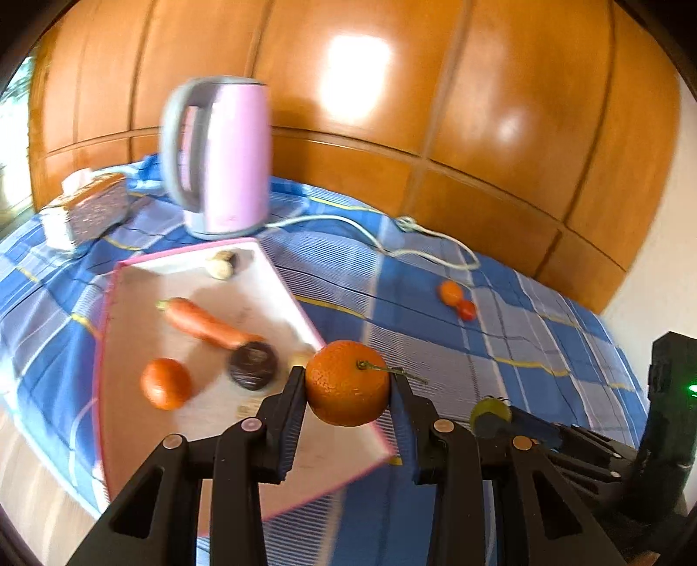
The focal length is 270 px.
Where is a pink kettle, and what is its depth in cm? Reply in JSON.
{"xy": [222, 157], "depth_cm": 28.5}
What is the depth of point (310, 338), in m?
0.225
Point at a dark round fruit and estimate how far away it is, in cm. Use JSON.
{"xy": [254, 365], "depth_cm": 19.2}
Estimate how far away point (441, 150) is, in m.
0.440
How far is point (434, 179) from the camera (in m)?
0.480
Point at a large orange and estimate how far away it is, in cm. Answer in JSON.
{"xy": [347, 383], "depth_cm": 10.0}
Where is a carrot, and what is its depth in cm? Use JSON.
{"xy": [203, 325], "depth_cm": 20.8}
